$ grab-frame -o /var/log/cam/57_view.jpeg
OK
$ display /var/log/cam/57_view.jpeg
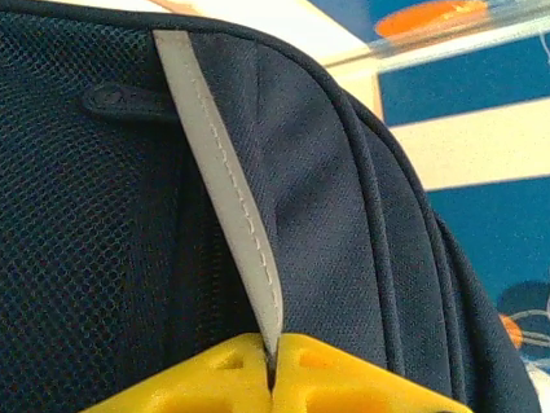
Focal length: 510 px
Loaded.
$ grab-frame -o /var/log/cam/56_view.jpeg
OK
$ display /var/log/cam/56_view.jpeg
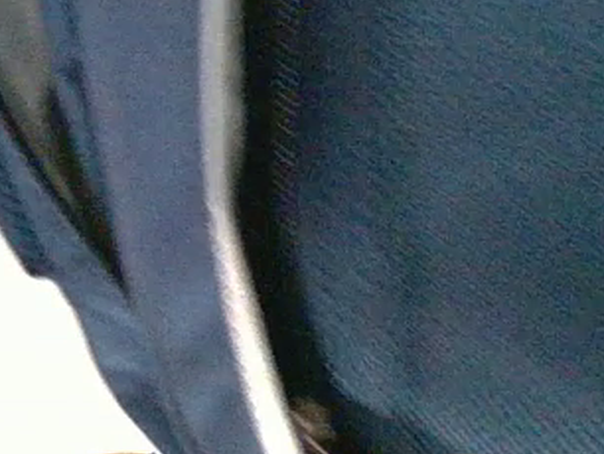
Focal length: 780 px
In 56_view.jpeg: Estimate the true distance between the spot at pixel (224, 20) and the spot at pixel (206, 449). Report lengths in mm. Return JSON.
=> {"result_mm": 91}
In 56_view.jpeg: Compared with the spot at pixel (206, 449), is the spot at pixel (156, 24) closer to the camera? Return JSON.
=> {"result": true}
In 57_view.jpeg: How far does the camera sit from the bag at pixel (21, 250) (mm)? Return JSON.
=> {"result_mm": 101}
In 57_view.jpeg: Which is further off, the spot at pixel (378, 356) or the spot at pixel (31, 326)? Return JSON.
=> {"result": "spot at pixel (378, 356)"}
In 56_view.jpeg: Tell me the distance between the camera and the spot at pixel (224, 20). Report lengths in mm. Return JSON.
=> {"result_mm": 119}
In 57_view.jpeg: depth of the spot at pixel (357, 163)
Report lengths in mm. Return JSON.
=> {"result_mm": 141}
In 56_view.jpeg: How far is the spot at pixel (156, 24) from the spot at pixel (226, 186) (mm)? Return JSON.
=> {"result_mm": 29}
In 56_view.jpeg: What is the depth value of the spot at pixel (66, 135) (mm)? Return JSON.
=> {"result_mm": 201}
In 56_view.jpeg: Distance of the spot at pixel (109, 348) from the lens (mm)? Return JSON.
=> {"result_mm": 224}
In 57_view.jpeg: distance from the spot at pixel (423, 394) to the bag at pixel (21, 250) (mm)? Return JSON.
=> {"result_mm": 78}
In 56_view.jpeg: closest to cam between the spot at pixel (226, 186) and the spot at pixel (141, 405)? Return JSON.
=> {"result": "spot at pixel (226, 186)"}
